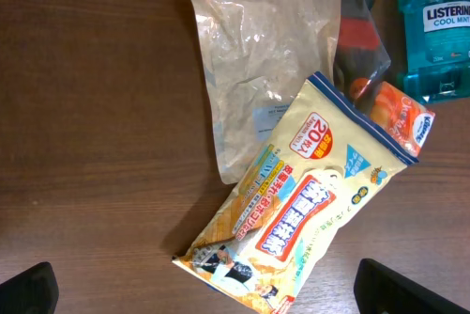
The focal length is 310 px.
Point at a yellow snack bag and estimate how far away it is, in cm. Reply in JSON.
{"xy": [329, 160], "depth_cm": 27.4}
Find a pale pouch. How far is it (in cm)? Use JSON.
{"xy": [266, 38], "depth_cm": 28.5}
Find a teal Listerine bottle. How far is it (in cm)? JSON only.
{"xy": [444, 76], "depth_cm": 31.0}
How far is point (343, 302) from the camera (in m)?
0.350
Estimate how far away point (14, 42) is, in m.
0.273
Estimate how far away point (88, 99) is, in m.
0.287
